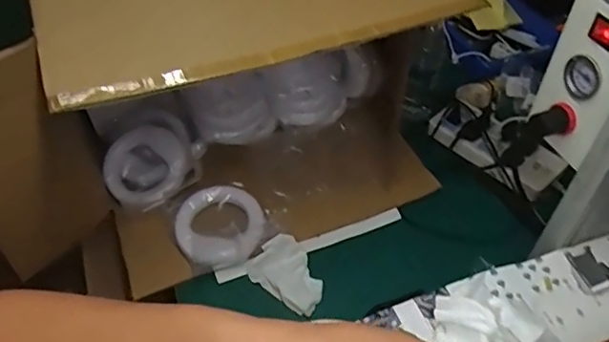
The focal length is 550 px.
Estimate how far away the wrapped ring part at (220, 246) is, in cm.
83.8
